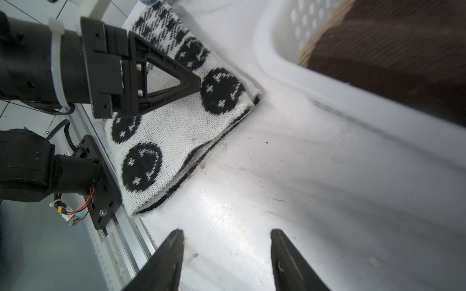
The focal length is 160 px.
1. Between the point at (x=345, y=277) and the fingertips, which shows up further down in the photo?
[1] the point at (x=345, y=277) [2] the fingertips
1
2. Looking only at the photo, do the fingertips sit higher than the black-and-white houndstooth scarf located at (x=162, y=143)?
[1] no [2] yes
1
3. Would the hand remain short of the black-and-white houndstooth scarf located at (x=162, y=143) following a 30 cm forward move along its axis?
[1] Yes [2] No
2
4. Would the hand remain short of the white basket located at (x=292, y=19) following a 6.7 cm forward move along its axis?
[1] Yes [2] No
1
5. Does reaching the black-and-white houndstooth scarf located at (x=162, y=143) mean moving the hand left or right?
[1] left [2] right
1
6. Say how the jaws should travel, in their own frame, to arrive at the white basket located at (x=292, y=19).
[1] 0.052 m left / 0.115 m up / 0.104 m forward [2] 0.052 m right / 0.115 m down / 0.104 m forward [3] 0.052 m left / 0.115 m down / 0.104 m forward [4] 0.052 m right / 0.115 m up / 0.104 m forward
4
